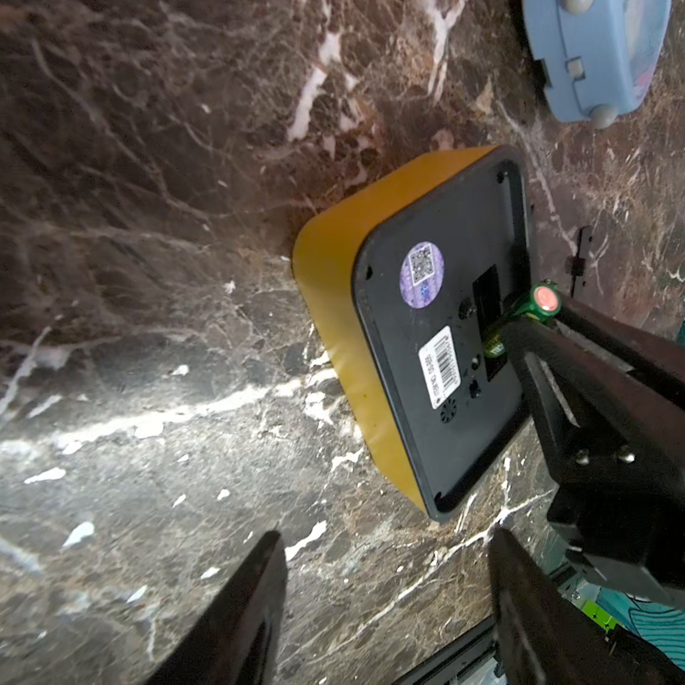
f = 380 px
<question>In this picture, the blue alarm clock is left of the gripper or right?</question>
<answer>Right.</answer>
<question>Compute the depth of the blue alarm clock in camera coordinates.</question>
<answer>168 millimetres.</answer>
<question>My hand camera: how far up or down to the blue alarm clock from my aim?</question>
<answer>Up by 119 millimetres.</answer>
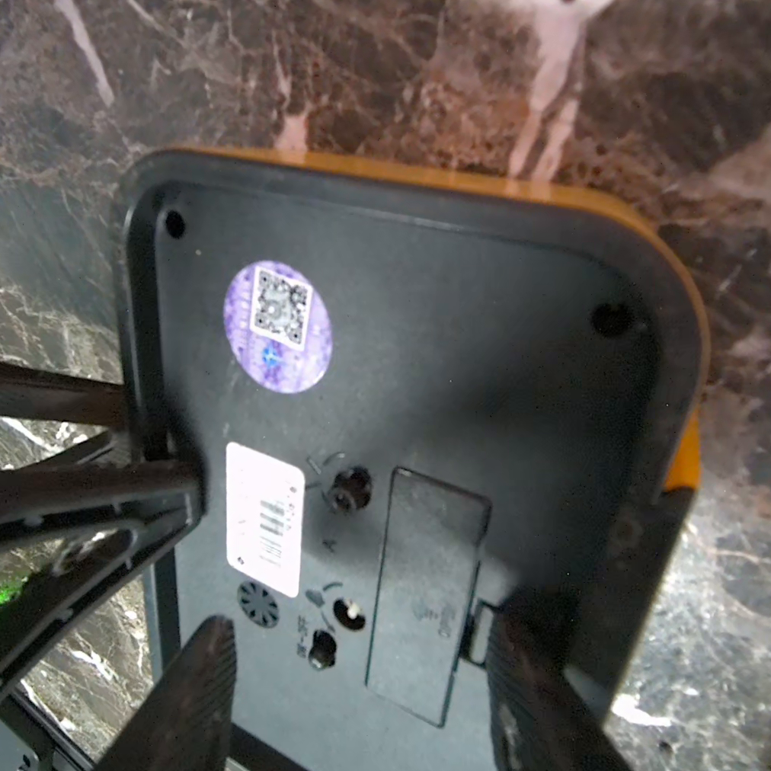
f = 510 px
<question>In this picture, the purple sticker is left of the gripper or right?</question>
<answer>Left.</answer>
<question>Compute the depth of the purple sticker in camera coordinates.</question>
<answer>92 millimetres.</answer>
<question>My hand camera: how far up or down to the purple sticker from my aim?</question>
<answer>Up by 50 millimetres.</answer>
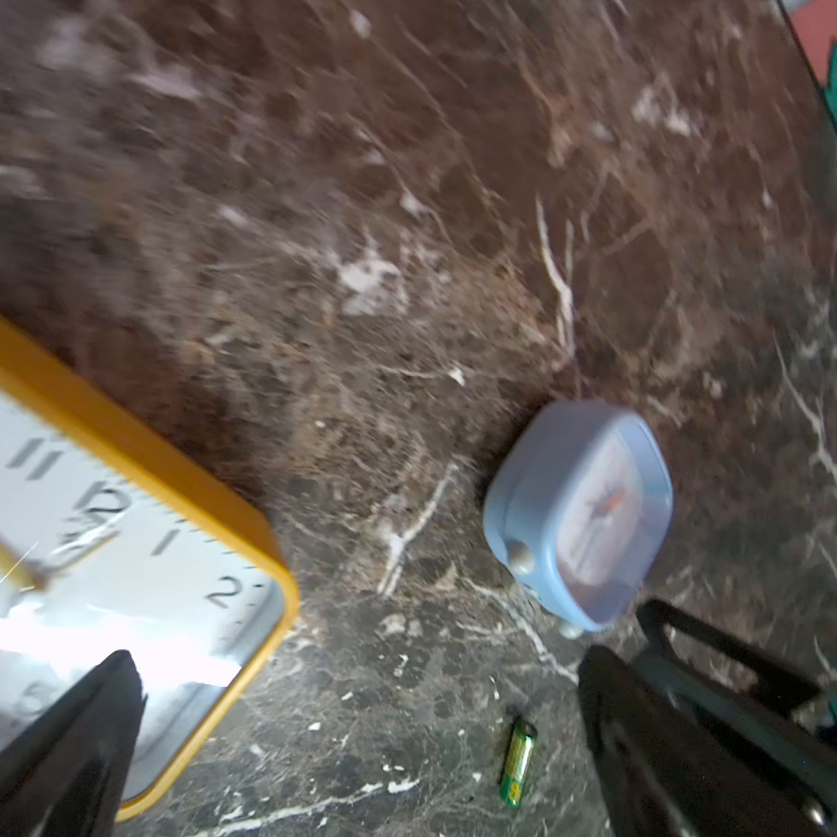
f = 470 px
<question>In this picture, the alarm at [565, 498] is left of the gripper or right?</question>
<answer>Right.</answer>
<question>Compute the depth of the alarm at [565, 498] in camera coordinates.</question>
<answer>204 millimetres.</answer>
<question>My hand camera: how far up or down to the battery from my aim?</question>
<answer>Down by 210 millimetres.</answer>
